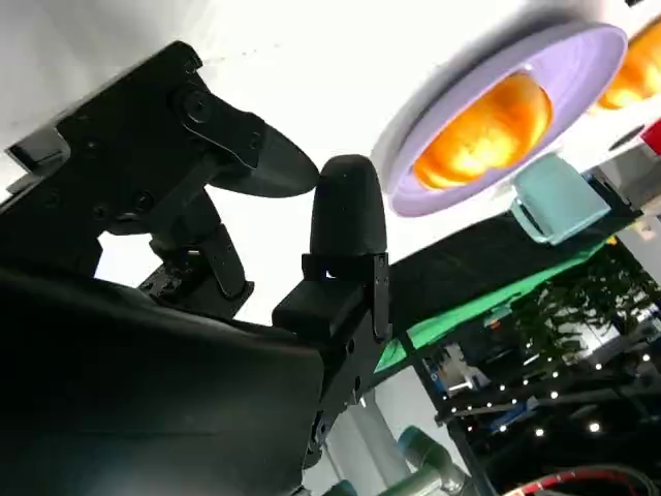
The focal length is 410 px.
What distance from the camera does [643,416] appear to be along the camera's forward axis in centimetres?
417.2

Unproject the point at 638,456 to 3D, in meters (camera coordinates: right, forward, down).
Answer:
(3.082, 4.019, 2.050)

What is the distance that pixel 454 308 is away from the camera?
0.921m

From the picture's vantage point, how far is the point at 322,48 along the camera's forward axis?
0.582 feet

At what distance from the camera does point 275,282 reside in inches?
17.61

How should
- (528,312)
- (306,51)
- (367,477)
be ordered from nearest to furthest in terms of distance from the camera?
(306,51)
(367,477)
(528,312)

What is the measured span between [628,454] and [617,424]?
0.970ft

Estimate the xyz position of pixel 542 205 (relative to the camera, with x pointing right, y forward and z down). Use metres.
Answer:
(0.265, 0.504, -0.059)

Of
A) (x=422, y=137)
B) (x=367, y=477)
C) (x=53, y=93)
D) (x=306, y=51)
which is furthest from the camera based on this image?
(x=367, y=477)

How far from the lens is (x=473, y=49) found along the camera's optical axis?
231 mm

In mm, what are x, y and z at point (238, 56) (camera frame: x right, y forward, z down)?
(-37, 160, -78)

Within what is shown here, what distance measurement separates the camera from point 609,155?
0.702 m

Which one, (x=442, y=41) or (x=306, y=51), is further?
(x=442, y=41)

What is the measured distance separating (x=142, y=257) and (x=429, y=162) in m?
0.200

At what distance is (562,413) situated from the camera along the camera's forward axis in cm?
456.1

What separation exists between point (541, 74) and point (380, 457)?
1370mm

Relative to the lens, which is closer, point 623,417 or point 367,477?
point 367,477

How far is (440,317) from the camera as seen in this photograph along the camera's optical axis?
3.029ft

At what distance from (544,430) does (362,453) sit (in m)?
4.190

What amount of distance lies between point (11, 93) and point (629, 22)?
37.8cm

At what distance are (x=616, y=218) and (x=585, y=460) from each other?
440.1 centimetres

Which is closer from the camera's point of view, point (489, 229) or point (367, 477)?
point (489, 229)

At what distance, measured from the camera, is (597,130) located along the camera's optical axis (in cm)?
52.5
